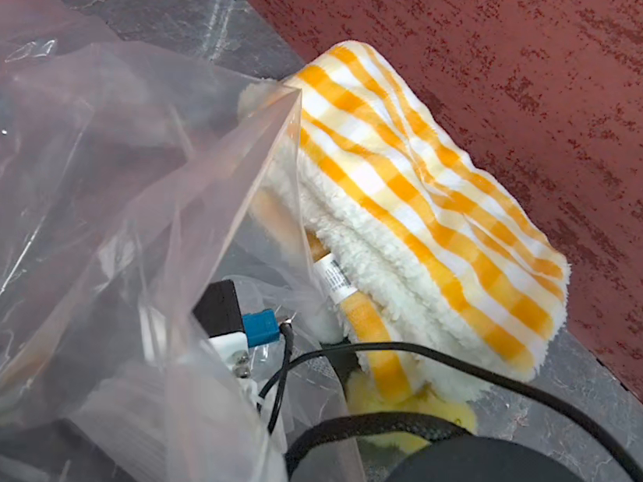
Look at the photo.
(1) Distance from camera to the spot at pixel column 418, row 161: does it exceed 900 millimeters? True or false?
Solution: false
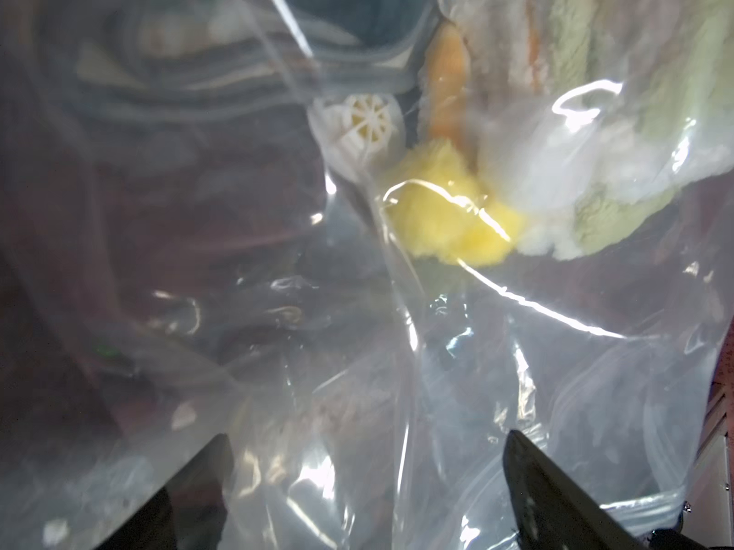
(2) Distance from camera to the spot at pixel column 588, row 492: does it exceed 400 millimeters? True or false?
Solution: false
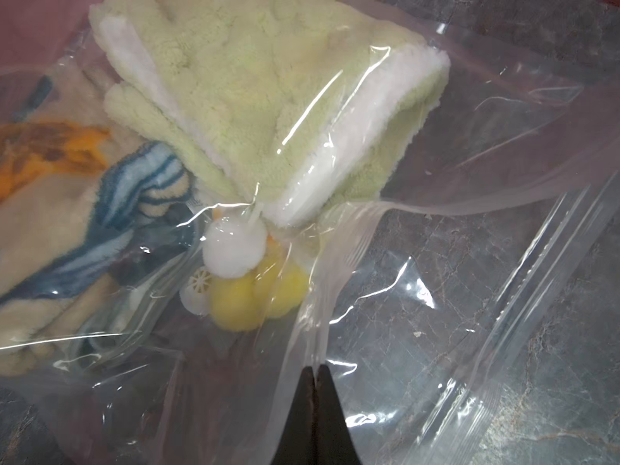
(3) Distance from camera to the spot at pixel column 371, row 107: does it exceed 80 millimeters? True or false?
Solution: true
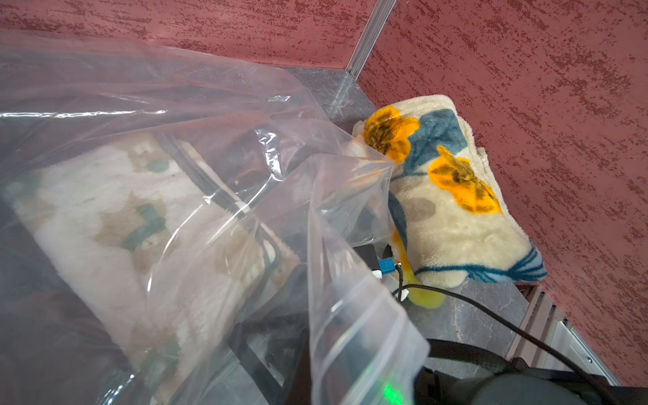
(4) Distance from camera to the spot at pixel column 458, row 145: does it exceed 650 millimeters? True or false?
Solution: false
